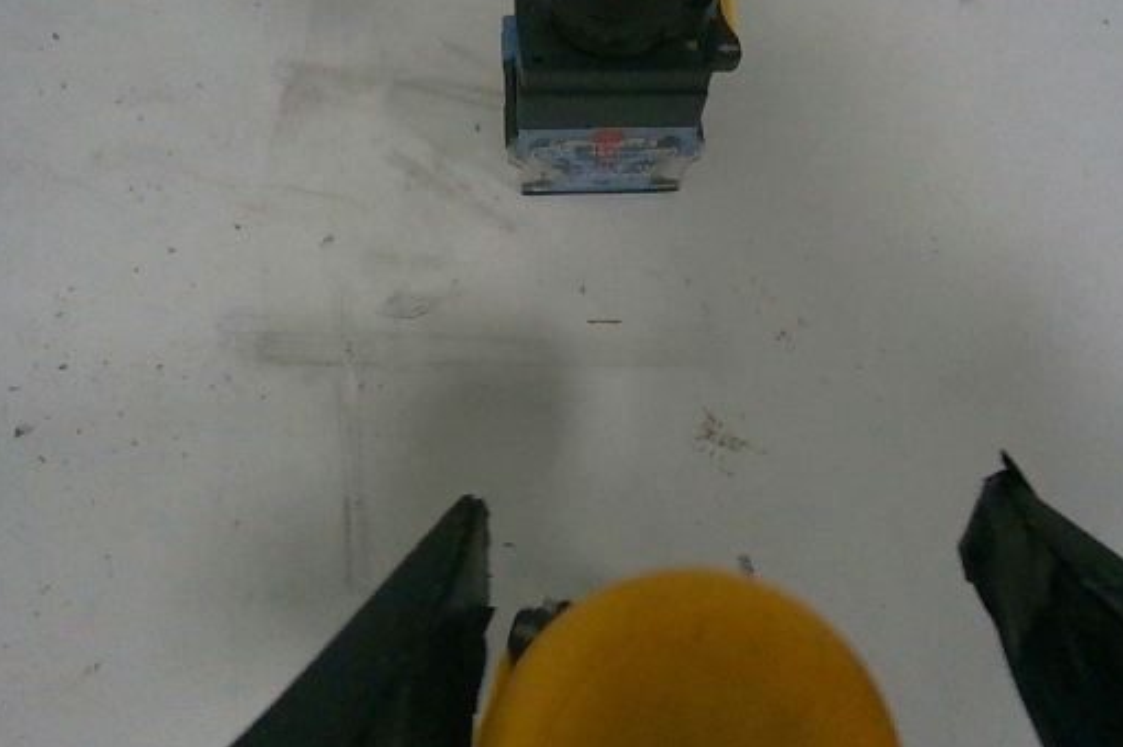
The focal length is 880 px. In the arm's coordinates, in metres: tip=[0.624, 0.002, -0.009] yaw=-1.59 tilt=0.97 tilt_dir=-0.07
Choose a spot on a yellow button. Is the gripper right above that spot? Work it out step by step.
Yellow button: at (688, 704)
Where the gripper would land: (641, 576)
Offset right in the picture ~ -0.004 m
Offset up in the picture ~ -0.022 m
Picture right, in the arm's axes = (cos(yaw), sin(yaw)) = (cos(-1.59), sin(-1.59)) = (-0.019, -1.000)
Picture up, in the arm's axes = (-sin(yaw), cos(yaw)) = (1.000, -0.019)
Move = offset right * picture right + offset up * picture up = -0.004 * (-0.019, -1.000) + (-0.022) * (1.000, -0.019) = (-0.022, 0.004) m
Goal = tip + move = (0.624, 0.002) + (-0.022, 0.004) = (0.602, 0.006) m
Length of the move = sqrt((-0.022)**2 + 0.004**2) = 0.022 m
Lined up (within 0.02 m)? 0.022 >= 0.02, so no
